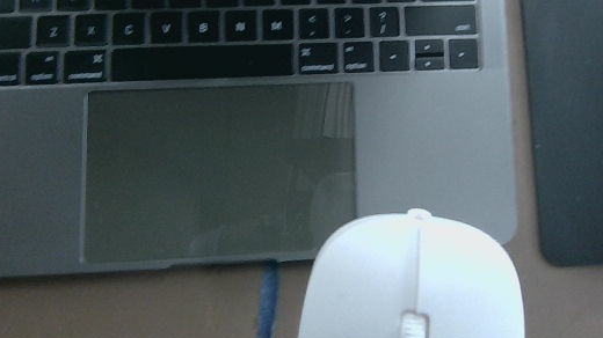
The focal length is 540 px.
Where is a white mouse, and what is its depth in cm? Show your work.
Position in the image: (414, 289)
Opposite edges: (307, 289), (520, 289)
Size in the image = 520 - 307 = 213 px
Real size: about 5.4 cm
Depth = focal length * real size / size in the image = 540 * 5.4 / 213 = 13.7 cm
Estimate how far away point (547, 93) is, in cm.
30.2
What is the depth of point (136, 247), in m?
0.273
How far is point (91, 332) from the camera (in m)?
0.270
